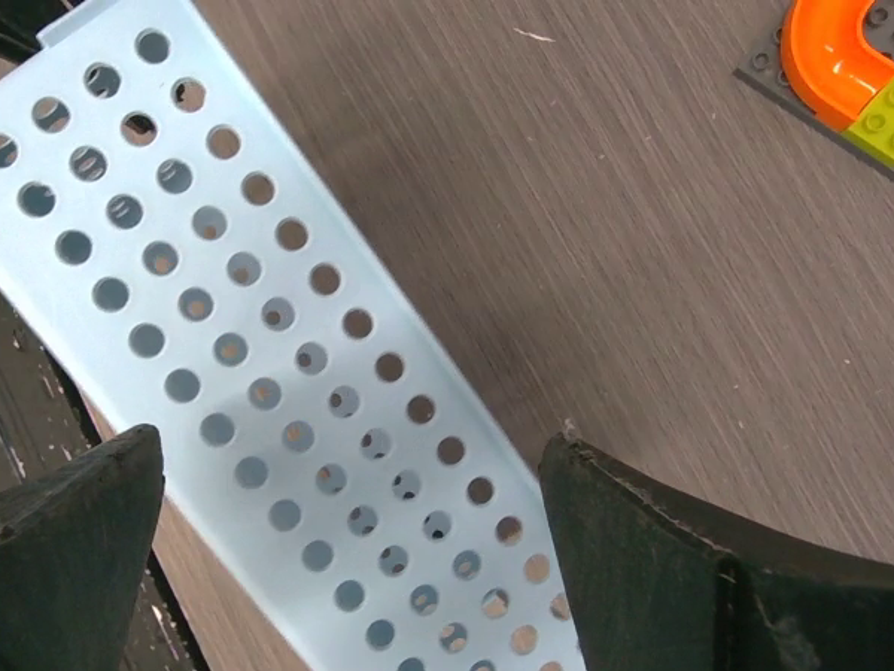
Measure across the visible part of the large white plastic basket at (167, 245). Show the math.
True size ≈ 7.9 cm
Edge pixels: (168, 492), (404, 299)
Size in the image = √((404 − 168)² + (492 − 299)²) = 305 px
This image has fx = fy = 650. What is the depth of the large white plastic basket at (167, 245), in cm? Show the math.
Depth = focal length × true size / size in the image = 650 × 7.9 / 305 = 16.8 cm
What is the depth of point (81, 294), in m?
0.159
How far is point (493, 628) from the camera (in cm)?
17.7
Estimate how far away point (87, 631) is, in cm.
10.8
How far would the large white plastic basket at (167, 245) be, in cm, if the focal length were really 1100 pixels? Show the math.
Depth = focal length × true size / size in the image = 1100 × 7.9 / 305 = 28.5 cm
